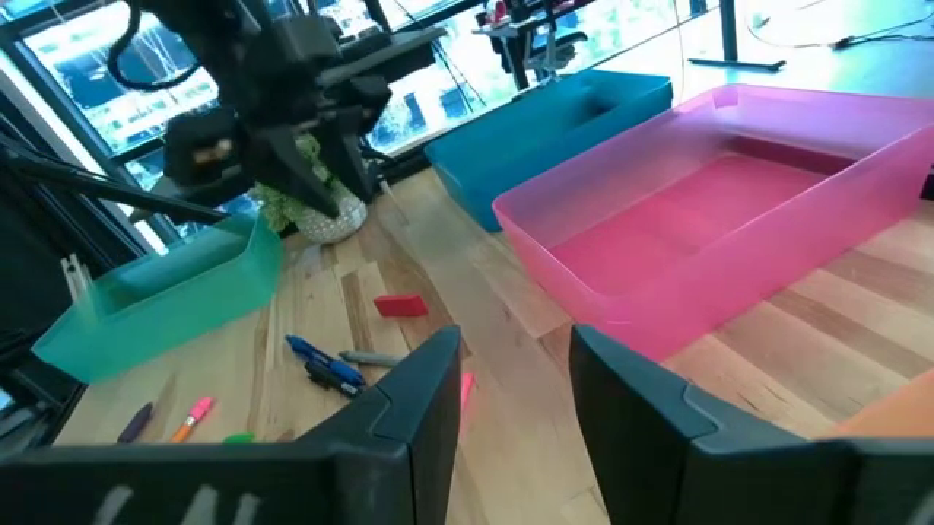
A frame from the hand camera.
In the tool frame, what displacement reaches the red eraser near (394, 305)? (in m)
left: 0.084 m; down: 0.128 m; forward: 0.287 m

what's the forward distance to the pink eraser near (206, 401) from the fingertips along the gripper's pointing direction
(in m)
0.249 m

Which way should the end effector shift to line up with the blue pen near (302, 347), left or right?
left

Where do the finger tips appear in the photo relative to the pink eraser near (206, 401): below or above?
above

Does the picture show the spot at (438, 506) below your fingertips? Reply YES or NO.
YES

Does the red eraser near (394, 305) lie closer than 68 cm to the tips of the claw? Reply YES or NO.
YES

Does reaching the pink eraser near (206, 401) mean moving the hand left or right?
left

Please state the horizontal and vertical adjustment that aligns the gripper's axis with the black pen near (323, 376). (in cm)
left: 13.5 cm; down: 16.5 cm

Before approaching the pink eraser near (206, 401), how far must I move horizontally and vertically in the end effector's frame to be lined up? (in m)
left: 0.249 m; down: 0.204 m

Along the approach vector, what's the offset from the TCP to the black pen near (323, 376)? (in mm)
230 mm

